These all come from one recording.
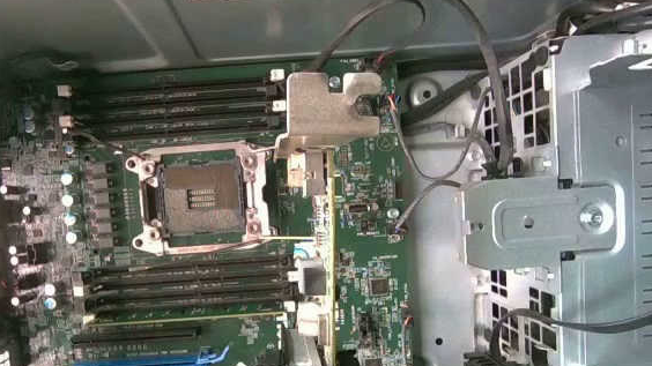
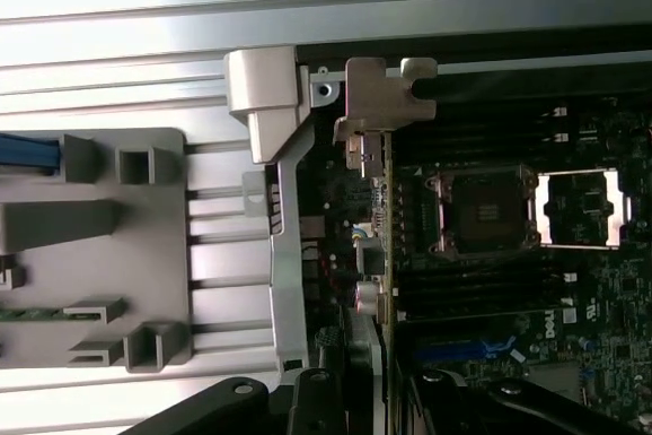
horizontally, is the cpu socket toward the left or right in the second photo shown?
Right.

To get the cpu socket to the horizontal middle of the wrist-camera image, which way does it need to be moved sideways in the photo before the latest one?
Right.

